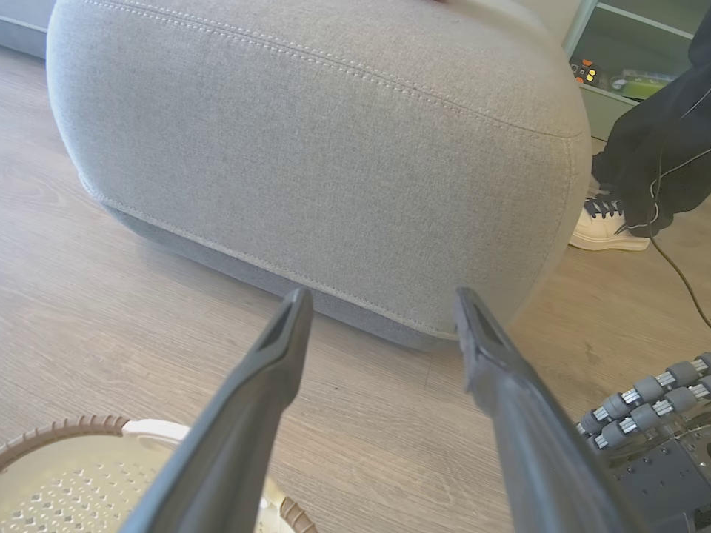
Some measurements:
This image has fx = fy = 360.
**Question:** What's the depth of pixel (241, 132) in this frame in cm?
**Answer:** Roughly 32.6cm

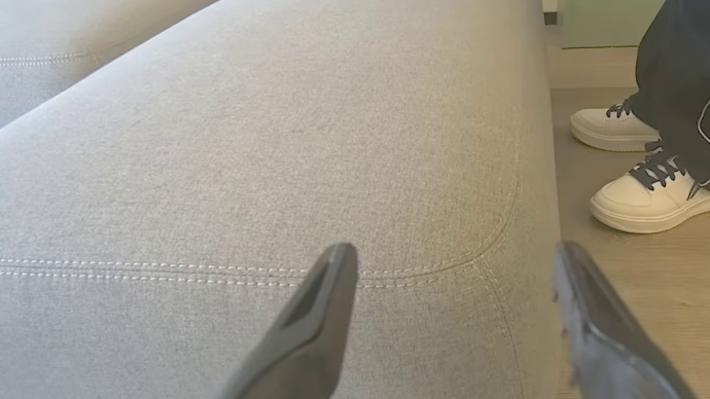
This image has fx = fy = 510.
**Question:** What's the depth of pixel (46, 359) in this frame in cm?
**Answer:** Roughly 40.3cm

